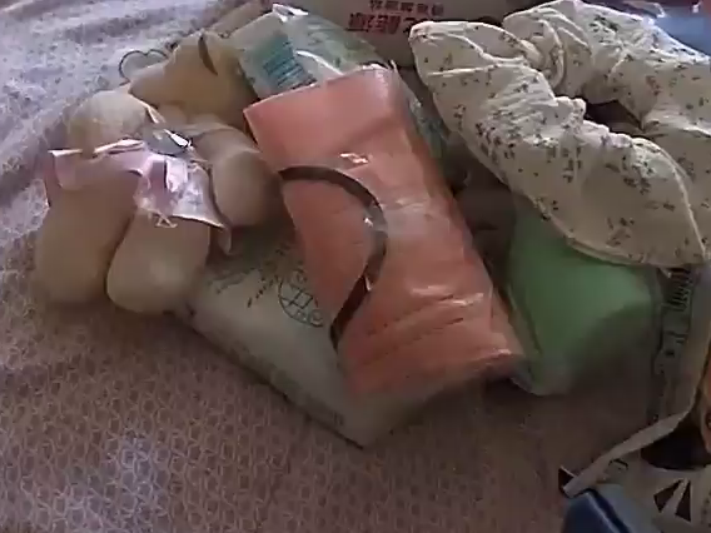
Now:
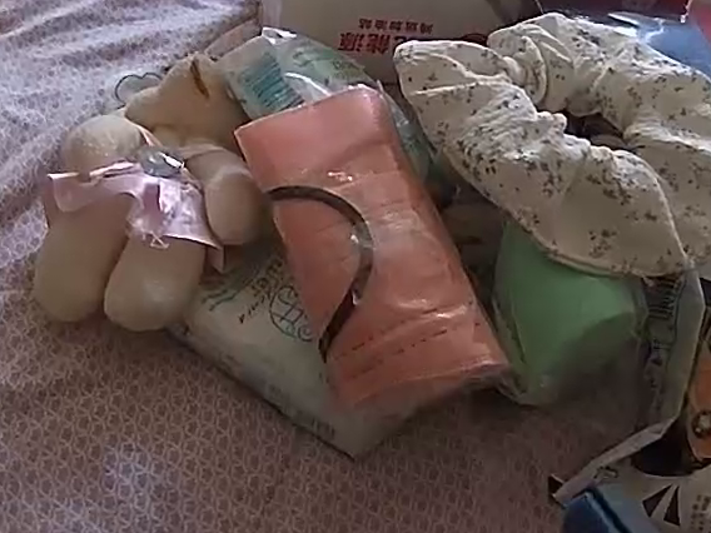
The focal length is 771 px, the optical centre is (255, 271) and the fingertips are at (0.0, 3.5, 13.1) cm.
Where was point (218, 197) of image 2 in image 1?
[226, 177]
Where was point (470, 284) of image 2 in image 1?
[485, 271]
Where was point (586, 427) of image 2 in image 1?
[598, 419]
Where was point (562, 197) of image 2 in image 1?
[581, 183]
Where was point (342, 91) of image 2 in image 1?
[354, 72]
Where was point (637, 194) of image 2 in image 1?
[657, 183]
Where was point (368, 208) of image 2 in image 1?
[382, 191]
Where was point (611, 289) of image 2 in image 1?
[628, 279]
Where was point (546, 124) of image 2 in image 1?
[566, 109]
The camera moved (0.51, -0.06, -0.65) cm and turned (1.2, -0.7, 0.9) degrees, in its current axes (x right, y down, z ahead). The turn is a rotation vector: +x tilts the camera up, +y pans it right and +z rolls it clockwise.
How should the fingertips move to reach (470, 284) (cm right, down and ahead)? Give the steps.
In image 1: (485, 271)
Lens distortion: too large to triangulate
Depth by eye ≈ 20.1 cm
Right of the camera = (x - centre x) × depth / focal length = (470 - 255) × 20.1 / 771 = 5.6 cm
Down from the camera = (y - centre y) × depth / focal length = (284 - 271) × 20.1 / 771 = 0.3 cm
From the fingertips = (right, down, depth) - fingertips = (5.6, 0.3, 20.1) - (0.0, 3.5, 13.1) = (5.6, -3.2, 7.0) cm
If I closed now, would that point be between the fingertips? no
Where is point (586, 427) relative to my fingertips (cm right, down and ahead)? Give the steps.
In image 1: (598, 419)
Lens distortion: too large to triangulate
Depth by eye ≈ 22.6 cm
Right of the camera ≈ 10.5 cm
Down from the camera ≈ 4.9 cm
From the fingertips = (right, down, depth) - fingertips = (10.5, 4.9, 22.6) - (0.0, 3.5, 13.1) = (10.5, 1.4, 9.5) cm
If I closed now, would that point be between the fingertips? no
